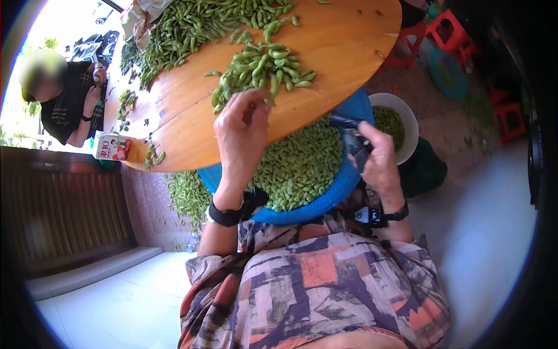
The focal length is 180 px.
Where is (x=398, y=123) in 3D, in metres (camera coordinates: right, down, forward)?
(0.598, -0.192, 0.653)

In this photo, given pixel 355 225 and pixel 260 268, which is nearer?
pixel 260 268

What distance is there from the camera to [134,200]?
4.116 ft

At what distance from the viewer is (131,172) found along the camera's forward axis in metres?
1.297

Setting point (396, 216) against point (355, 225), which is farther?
point (355, 225)

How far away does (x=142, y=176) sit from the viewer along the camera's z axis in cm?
124.5

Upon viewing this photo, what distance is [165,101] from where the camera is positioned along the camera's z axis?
1.119 ft

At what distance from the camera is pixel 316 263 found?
0.239 metres

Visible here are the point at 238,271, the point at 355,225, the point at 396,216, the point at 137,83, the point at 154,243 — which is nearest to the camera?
the point at 396,216

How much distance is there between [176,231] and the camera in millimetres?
1140

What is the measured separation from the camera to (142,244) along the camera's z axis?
4.013ft

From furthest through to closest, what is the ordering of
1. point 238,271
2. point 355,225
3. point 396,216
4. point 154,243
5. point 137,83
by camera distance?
point 154,243 → point 137,83 → point 355,225 → point 238,271 → point 396,216

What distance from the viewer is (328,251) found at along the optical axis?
250mm

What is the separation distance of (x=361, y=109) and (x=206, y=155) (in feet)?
1.069

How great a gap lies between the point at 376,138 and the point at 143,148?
47.3 cm

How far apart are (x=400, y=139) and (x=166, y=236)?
1663mm

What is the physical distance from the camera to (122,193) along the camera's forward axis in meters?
1.231

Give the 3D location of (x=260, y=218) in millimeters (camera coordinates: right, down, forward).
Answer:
(-20, 119, 386)

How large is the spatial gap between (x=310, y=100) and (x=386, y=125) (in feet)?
2.021

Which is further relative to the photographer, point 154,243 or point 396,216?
point 154,243

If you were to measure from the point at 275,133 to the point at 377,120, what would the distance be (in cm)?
66.3

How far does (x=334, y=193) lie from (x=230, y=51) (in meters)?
0.360

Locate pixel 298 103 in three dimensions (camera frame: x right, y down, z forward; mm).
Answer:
(47, -100, 277)
